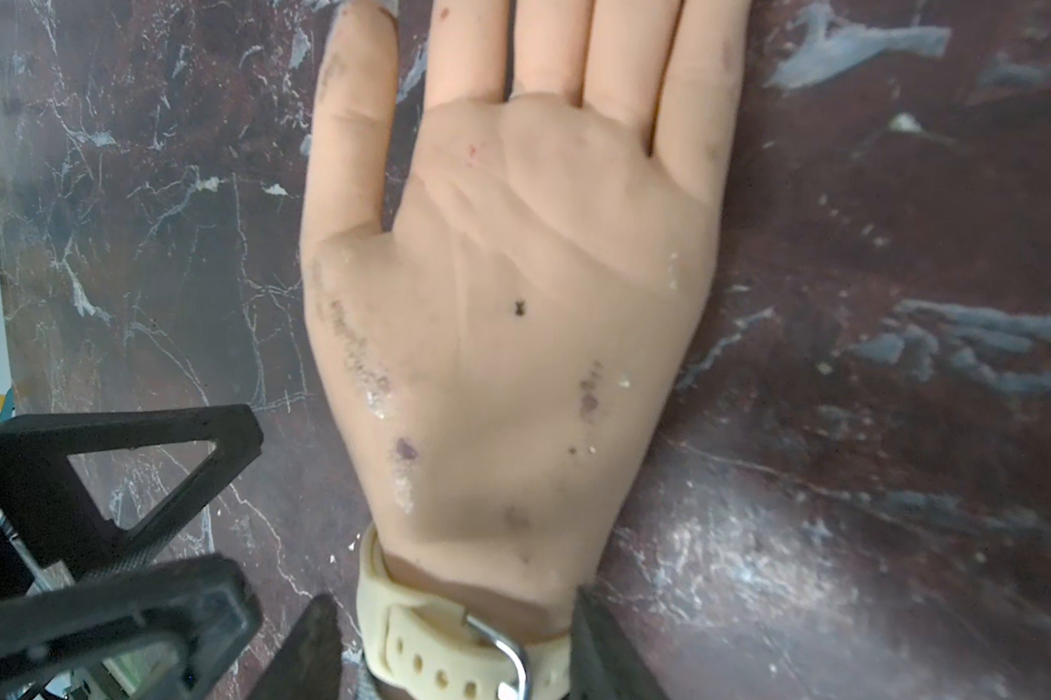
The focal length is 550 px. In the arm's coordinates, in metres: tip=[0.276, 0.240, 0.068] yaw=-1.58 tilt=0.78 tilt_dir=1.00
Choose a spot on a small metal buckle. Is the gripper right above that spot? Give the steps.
Small metal buckle: pixel (514, 695)
Where the gripper would land: (507, 580)
Gap right in the image: about 0.004 m
Gap up in the image: about -0.019 m
Image right, in the arm's axes = (cos(yaw), sin(yaw)) = (cos(-1.58), sin(-1.58)) = (-0.009, -1.000)
Image up, in the arm's axes = (-sin(yaw), cos(yaw)) = (1.000, -0.009)
Move = gap right * image right + gap up * image up = 0.004 * (-0.009, -1.000) + (-0.019) * (1.000, -0.009) = (-0.019, -0.004) m
New position = tip + move = (0.276, 0.240) + (-0.019, -0.004) = (0.257, 0.236) m
Length of the move = sqrt((-0.019)^2 + (-0.004)^2) = 0.019 m
Lined up (within 0.02 m)? 0.019 < 0.02, so yes
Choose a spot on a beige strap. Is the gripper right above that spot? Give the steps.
Beige strap: pixel (427, 654)
Where the gripper would land: (507, 580)
Gap right in the image: about -0.011 m
Gap up in the image: about -0.014 m
Image right, in the arm's axes = (cos(yaw), sin(yaw)) = (cos(-1.58), sin(-1.58)) = (-0.009, -1.000)
Image up, in the arm's axes = (-sin(yaw), cos(yaw)) = (1.000, -0.009)
Move = gap right * image right + gap up * image up = -0.011 * (-0.009, -1.000) + (-0.014) * (1.000, -0.009) = (-0.014, 0.011) m
New position = tip + move = (0.276, 0.240) + (-0.014, 0.011) = (0.262, 0.251) m
Length of the move = sqrt((-0.014)^2 + 0.011^2) = 0.018 m
Lined up (within 0.02 m)? 0.018 < 0.02, so yes
